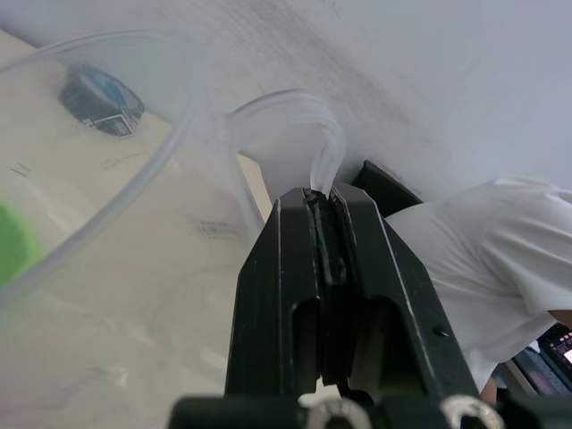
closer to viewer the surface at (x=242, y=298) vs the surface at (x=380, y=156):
the surface at (x=242, y=298)
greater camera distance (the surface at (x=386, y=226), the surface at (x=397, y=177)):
the surface at (x=397, y=177)
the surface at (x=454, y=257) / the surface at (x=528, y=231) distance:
14 centimetres
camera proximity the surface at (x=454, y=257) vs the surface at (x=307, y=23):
the surface at (x=307, y=23)
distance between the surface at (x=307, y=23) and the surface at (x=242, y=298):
64 centimetres
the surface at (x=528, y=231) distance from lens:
64 centimetres
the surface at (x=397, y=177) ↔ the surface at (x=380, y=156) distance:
8 centimetres
